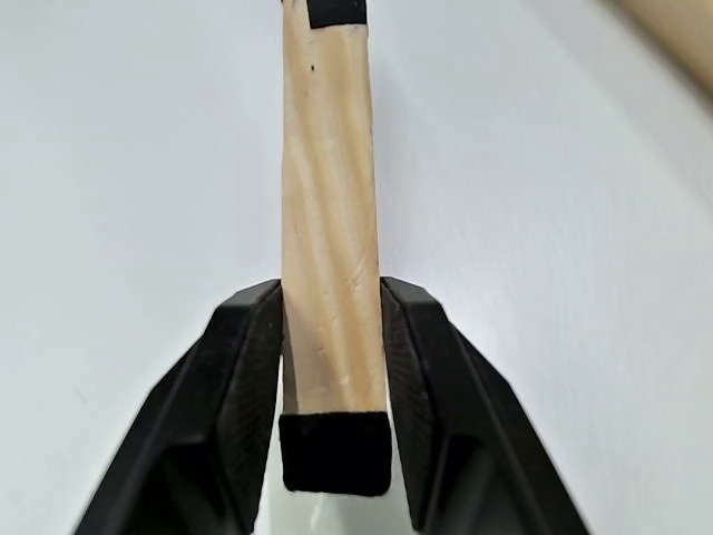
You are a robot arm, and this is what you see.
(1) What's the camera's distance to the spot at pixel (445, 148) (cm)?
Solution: 13.9 cm.
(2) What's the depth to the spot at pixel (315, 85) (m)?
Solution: 0.100 m.
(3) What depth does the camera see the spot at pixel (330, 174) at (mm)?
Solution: 95 mm.
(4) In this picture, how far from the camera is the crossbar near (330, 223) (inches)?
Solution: 3.6 in.
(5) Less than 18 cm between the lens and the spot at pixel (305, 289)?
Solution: Yes.
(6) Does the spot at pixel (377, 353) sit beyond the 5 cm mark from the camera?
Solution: Yes.
